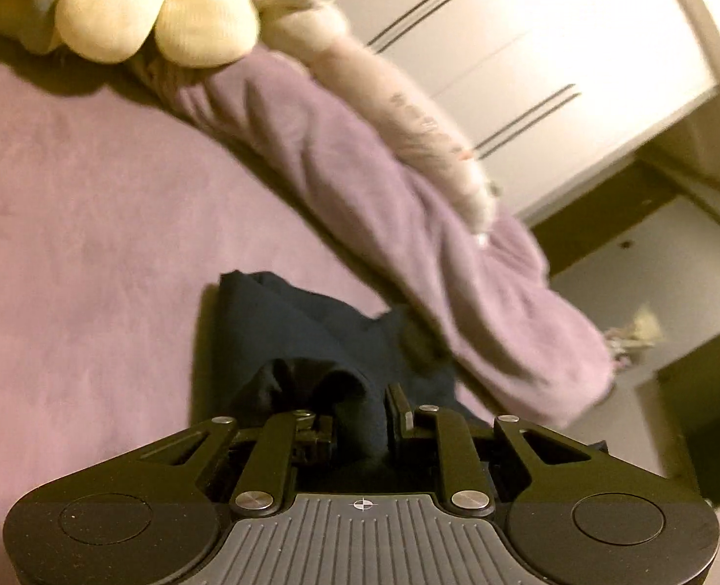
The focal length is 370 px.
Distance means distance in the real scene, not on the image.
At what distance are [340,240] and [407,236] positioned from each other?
3.97 inches

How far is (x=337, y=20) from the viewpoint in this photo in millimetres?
499

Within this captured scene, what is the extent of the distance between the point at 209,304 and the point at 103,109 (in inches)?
11.48

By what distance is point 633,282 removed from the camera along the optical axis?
2.271 metres

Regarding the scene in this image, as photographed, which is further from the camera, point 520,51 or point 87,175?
point 520,51

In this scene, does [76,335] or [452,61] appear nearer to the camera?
[76,335]

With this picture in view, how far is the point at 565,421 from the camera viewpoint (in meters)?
0.671

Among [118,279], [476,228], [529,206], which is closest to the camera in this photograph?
[118,279]

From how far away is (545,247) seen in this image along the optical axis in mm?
3320

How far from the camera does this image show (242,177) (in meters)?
0.460

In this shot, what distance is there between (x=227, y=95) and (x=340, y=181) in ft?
0.665

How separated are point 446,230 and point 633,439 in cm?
200.4

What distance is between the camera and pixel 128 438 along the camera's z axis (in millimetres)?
201

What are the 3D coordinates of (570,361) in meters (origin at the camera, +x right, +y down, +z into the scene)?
(0.427, 0.135, 0.643)

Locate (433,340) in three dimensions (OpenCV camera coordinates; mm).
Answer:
(117, 76, 566)

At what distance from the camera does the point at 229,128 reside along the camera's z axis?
0.449 m

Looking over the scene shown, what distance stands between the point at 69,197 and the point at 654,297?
3007 millimetres

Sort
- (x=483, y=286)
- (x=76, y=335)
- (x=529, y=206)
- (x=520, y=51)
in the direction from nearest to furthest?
(x=76, y=335)
(x=483, y=286)
(x=520, y=51)
(x=529, y=206)

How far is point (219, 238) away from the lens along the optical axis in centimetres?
37.5

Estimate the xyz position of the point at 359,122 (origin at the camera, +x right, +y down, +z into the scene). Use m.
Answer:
(-0.002, -0.257, 0.511)

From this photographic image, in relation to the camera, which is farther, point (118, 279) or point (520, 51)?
point (520, 51)

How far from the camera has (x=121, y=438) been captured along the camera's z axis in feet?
0.647

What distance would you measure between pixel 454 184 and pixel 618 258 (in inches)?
109.29
